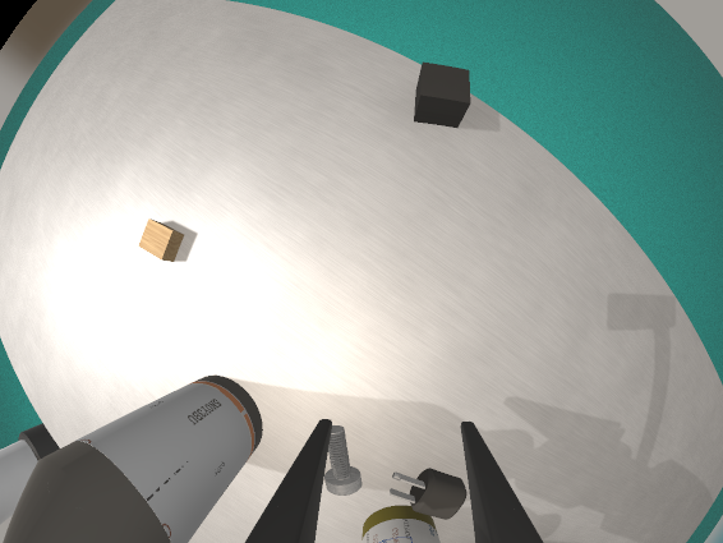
How far do I shift left or right to line up with the spot at <510, 307> (inches)? Tell me briefly.

2.8 inches to the right, approximately.

From the wrist camera, does the cube at <442, 95> show up left or right of the gripper? Tell me briefly.

Should be right.

Tell me the gap between the fingertips and the bolt. Give it in inches. Tell me briefly.

Close to 2.0 inches.

In the picture from the camera on the wrist, what's the up/down difference between the cube at <442, 95> and the gripper's direction line (inches)? Answer in a sentence.

Moving 6.2 inches up aligns it.

need to line up on the block at <161, 240>, how much each way
Give it in inches. Answer in a sentence.

The offset is 5.9 inches to the left and 3.4 inches up.

